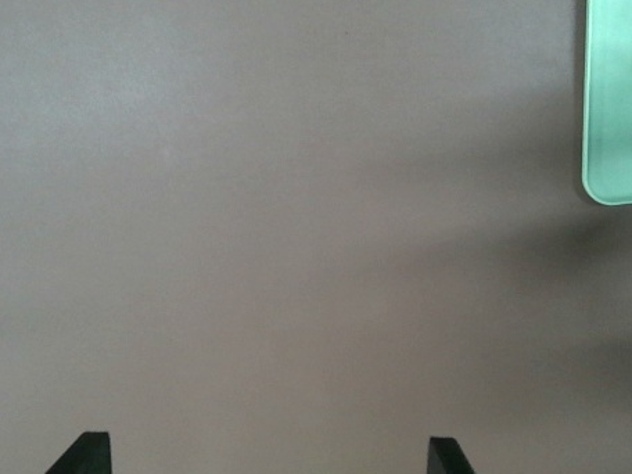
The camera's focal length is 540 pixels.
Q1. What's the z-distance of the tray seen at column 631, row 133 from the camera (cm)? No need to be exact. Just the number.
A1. 57

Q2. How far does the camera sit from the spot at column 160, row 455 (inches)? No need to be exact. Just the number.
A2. 25

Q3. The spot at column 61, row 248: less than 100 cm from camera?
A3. yep

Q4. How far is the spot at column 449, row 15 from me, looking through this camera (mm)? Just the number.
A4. 546

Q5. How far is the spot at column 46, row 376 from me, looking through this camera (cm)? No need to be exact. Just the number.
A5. 62

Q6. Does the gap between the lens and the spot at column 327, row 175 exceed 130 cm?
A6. nope

